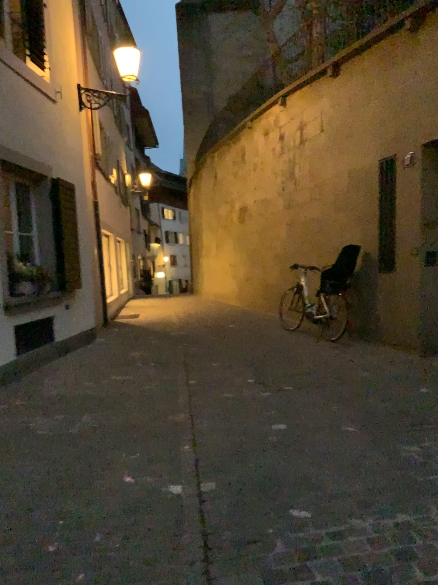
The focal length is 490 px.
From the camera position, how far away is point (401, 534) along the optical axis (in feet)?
7.19

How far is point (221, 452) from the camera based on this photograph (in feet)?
10.7

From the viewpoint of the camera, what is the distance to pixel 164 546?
2217 millimetres

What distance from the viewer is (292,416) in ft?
12.6

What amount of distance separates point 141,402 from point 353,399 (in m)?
1.84

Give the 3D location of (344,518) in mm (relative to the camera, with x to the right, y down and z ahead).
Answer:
(612, 1125, 2352)

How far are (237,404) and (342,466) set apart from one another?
1.48 m

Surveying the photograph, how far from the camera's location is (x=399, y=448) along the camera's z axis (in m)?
3.08

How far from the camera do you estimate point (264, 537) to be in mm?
2256

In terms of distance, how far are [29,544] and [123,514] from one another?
47 centimetres

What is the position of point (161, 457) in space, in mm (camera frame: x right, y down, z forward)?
(-371, 1128, 3211)

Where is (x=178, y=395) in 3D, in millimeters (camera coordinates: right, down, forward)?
(-375, 1021, 4547)

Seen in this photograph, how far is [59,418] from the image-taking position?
389 cm

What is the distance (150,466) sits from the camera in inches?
121

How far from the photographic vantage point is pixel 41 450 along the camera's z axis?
3.30 meters
